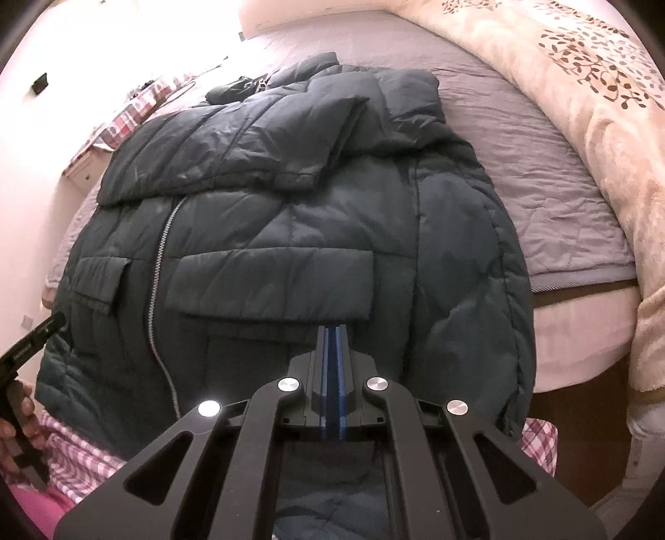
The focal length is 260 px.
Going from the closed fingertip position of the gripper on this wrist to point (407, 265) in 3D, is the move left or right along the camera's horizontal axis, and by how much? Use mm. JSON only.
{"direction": "right", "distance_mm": 45}

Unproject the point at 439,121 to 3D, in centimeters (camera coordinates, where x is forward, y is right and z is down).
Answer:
(20.1, 10.6, -14.7)

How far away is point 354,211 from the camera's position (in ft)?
0.537

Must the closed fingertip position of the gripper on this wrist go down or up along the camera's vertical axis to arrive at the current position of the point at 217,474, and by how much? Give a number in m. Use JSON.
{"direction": "down", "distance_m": 0.019}

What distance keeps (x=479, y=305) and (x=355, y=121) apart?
0.190 meters

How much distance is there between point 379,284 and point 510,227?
4.17 inches

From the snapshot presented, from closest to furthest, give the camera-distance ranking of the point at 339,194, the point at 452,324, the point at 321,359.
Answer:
1. the point at 321,359
2. the point at 452,324
3. the point at 339,194

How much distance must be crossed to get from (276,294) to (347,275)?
43 millimetres

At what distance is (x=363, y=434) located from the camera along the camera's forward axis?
66mm

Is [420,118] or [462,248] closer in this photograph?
[462,248]

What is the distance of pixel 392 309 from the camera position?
0.141 m

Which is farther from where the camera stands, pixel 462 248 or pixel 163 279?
pixel 163 279

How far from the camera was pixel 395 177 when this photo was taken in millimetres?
182

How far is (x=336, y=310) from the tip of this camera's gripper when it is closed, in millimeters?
19

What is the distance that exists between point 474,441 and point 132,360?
0.273m

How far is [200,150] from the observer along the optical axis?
0.721 feet

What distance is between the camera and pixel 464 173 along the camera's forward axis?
0.183 m

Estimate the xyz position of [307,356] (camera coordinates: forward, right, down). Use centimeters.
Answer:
(9.8, -0.9, 3.3)

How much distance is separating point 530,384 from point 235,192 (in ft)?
0.806

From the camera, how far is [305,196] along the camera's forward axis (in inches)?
7.16

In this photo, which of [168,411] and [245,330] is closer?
[245,330]

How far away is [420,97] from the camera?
0.210 m

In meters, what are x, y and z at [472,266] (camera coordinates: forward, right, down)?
(0.140, 0.088, -0.004)

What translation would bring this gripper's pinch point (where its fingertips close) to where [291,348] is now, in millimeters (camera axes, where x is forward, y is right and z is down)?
(23, -25, 10)

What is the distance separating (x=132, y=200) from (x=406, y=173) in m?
0.308

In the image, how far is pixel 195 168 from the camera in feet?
0.698

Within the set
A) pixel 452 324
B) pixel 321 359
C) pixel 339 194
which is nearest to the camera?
pixel 321 359
